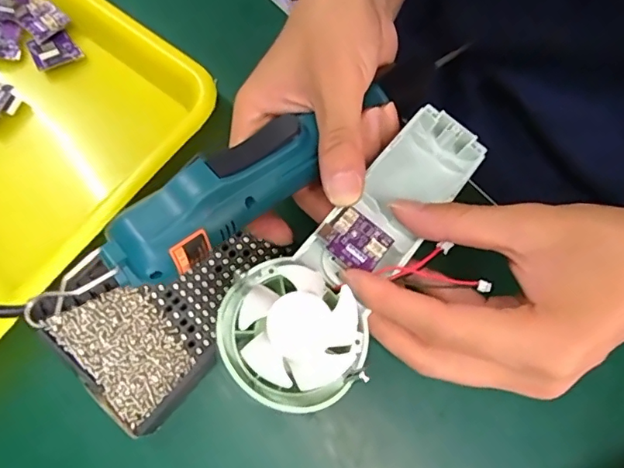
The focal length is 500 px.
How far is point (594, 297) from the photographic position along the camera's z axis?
195 millimetres

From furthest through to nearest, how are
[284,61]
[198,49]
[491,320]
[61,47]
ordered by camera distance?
[198,49]
[61,47]
[284,61]
[491,320]

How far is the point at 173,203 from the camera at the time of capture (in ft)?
0.699

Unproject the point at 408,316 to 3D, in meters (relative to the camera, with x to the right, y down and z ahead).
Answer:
(0.040, 0.034, 0.207)

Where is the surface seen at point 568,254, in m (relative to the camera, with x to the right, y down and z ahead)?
(0.105, 0.008, 0.204)

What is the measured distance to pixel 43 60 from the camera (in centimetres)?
33.0

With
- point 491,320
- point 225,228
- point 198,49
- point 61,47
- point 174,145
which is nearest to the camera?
point 491,320

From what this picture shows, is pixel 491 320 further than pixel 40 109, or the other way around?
pixel 40 109

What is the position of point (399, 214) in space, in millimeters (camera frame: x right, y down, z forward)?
(41, -9, 235)

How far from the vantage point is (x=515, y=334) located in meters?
0.187

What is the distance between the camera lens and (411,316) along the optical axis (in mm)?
207

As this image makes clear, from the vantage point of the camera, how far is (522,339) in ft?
0.609

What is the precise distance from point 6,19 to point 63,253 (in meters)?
0.179

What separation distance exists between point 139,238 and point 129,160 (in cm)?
14.2

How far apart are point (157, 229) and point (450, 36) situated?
0.273m

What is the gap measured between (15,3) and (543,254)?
0.363 metres

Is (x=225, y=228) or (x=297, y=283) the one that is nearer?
(x=297, y=283)

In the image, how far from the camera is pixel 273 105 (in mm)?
254

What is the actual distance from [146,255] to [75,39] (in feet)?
0.729

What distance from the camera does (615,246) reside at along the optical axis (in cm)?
20.8

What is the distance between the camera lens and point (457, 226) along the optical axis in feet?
0.732
